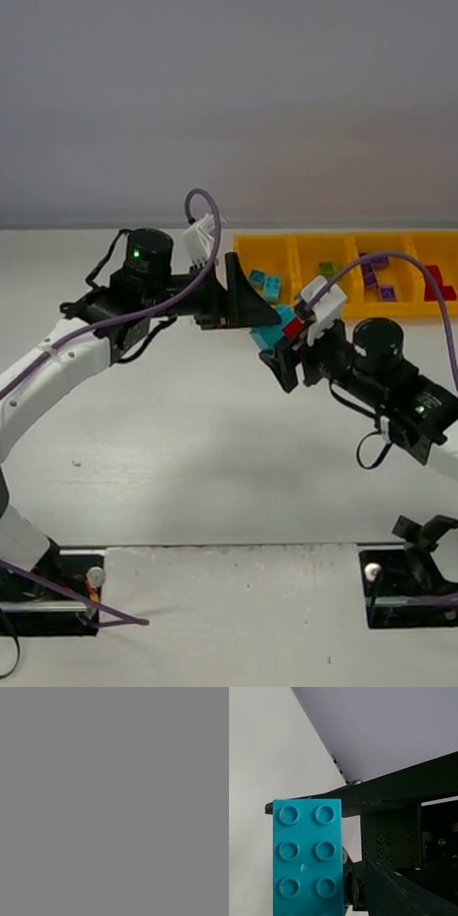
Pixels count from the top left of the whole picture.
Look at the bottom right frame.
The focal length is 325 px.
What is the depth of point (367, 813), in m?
0.212
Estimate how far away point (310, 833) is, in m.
0.153
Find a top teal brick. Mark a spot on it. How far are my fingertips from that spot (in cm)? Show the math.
Where the fingertips would meet: pixel (290, 863), depth ≈ 14.9 cm
Top teal brick: pixel (307, 869), depth ≈ 15.1 cm
Forward = object depth - fingertip depth = 15.1 - 14.9 = 0.2 cm
Right of the fingertips ≈ 0.8 cm
Down from the fingertips ≈ 0.3 cm
Straight-line distance = √(forward² + right² + down²) = √(0.2² + 0.8² + 0.3²) = 0.9 cm
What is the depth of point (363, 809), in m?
0.199
